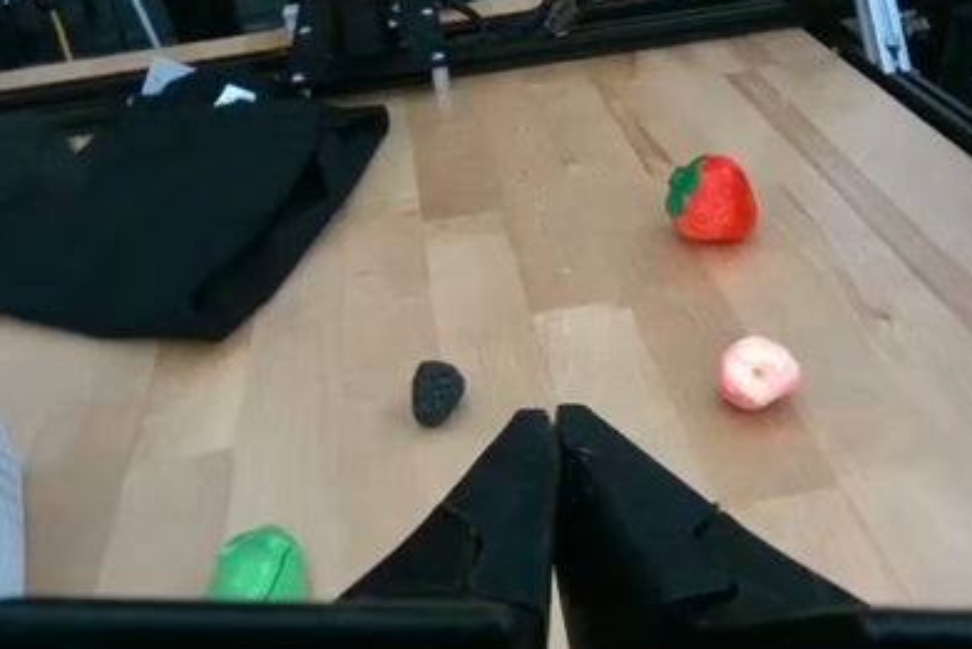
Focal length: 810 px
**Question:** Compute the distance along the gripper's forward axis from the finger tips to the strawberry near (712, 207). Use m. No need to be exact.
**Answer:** 0.30 m.

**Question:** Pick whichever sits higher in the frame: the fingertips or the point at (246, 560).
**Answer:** The fingertips.

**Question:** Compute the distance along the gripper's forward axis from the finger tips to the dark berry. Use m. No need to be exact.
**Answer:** 0.21 m.

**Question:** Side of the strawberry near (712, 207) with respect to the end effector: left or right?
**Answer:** Right.

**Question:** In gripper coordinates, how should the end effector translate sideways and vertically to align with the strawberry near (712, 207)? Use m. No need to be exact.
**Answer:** Right 0.11 m, down 0.04 m.

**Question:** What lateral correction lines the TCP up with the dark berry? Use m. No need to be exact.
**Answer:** Left 0.03 m.

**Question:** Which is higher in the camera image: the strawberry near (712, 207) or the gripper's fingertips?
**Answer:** The strawberry near (712, 207).

